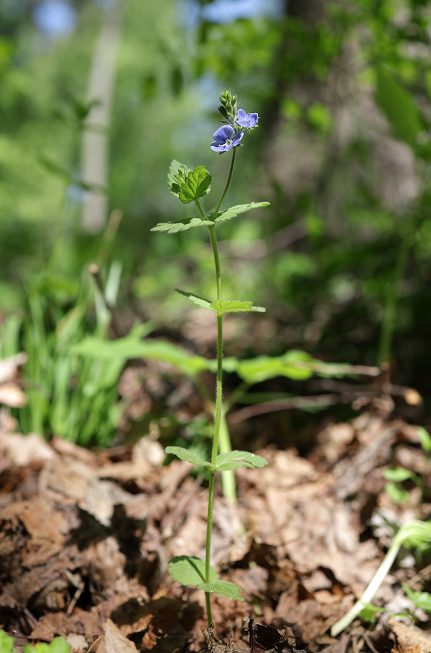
How long is it, the flowering plant near <233, 458>, in cm?
Answer: 16.2cm.
Give the depth of the leaf pair near <207, 222> relative to the camera. Answer in cm.
Answer: 16.5cm.
Which is farther from the spot the photo was taken from, the hairy stem near <227, 184> or the green stem near <218, 384>?
Answer: The green stem.
How wide is the hairy stem near <227, 184>, for grasping purposes, in cm?
Answer: 0.1cm.
